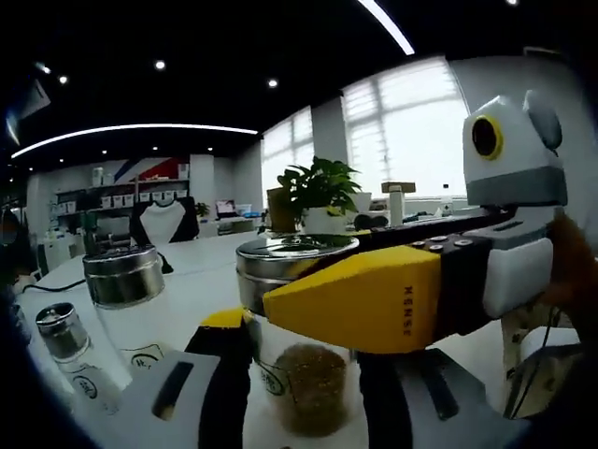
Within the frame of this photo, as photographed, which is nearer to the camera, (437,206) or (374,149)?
(437,206)

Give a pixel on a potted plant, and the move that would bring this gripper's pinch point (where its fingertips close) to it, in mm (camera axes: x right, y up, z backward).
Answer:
[322,192], offset (81, 183, -735)

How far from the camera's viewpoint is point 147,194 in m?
3.572

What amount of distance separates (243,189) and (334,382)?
17.398ft

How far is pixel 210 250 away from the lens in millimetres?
677

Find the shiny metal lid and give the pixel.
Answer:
(291, 257)

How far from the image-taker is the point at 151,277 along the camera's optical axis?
3.08 inches

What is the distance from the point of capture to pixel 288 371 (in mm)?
73

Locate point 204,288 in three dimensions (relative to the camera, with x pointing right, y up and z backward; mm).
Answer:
(-190, -124, -320)

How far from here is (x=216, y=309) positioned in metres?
0.248

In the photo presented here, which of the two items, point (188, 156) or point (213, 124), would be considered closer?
point (213, 124)

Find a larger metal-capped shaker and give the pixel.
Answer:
(126, 289)

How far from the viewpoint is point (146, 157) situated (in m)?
3.622

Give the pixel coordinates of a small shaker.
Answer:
(70,351)

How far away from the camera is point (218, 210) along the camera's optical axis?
3.079 metres

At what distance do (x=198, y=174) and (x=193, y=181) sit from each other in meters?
0.227

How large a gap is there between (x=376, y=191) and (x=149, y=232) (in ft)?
7.846

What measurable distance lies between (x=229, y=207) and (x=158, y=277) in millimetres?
3379

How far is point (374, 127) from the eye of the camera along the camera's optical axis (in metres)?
2.251

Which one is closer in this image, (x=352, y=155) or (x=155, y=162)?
(x=352, y=155)

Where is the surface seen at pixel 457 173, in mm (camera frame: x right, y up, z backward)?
(1615, 517, -1573)

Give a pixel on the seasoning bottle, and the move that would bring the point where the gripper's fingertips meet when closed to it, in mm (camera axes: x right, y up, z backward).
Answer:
[297,348], offset (-1, -4, 52)
